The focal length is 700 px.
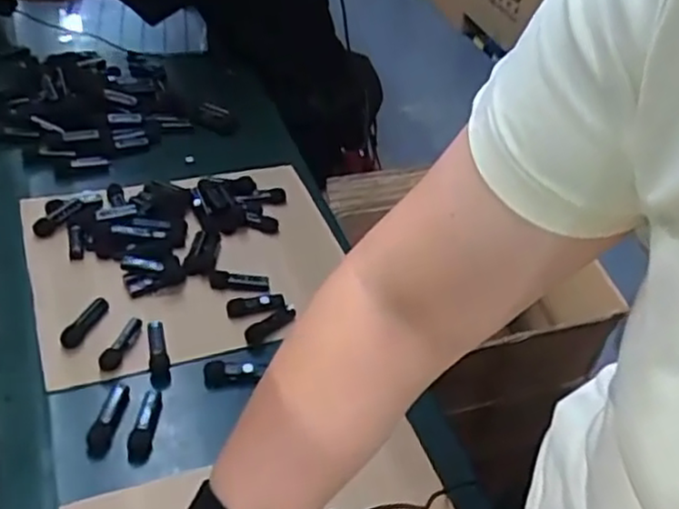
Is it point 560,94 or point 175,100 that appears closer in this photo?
point 560,94

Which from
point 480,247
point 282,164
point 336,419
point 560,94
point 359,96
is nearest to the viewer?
point 560,94

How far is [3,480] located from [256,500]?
1.072ft

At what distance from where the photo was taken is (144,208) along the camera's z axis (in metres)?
0.837

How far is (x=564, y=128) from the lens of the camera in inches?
10.46

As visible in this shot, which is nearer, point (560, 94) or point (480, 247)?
point (560, 94)

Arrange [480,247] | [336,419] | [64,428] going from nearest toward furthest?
[480,247]
[336,419]
[64,428]

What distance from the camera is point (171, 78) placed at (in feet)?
3.510

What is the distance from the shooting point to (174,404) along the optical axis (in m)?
0.681

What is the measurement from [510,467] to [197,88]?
76.9cm

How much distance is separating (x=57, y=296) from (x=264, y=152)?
15.02 inches

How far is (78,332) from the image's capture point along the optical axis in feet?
2.333

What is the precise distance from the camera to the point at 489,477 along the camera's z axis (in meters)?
1.105

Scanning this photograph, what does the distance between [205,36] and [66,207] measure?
1.638ft

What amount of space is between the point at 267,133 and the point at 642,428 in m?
0.833

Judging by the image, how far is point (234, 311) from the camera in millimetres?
771

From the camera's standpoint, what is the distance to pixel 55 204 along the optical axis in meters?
0.847

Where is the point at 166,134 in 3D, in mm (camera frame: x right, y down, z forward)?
(-247, -171, 1004)

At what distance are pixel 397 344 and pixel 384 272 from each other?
0.143ft

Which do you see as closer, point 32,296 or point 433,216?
point 433,216

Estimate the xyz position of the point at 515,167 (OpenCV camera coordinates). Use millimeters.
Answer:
(72, -35, 281)

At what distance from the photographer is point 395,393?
0.391 metres

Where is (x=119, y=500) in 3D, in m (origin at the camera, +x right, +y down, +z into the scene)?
(-0.168, 0.187, 0.548)
